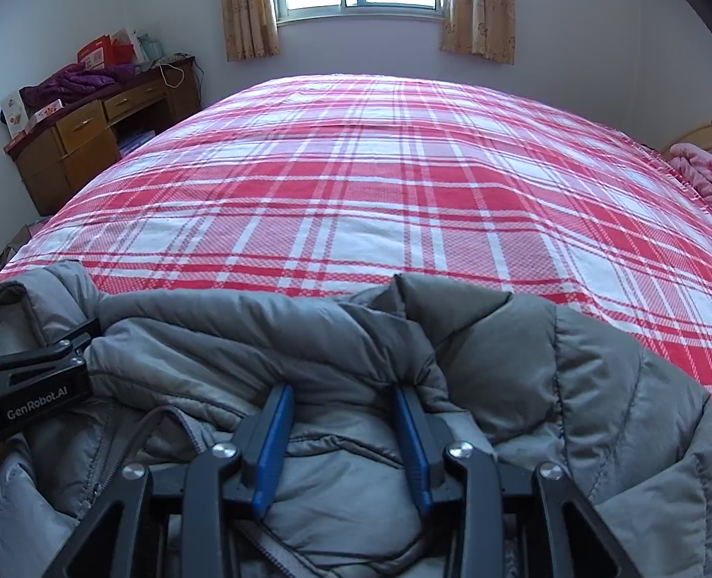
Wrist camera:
How much more depth does the point at (568, 261) have than the point at (440, 374) in meters?
Answer: about 0.052 m
The point at (442, 553) is how far from the camera in meters?
Answer: about 0.069 m
Distance from camera: which is greater, the point at (155, 388) or the point at (332, 544)?
Answer: the point at (155, 388)
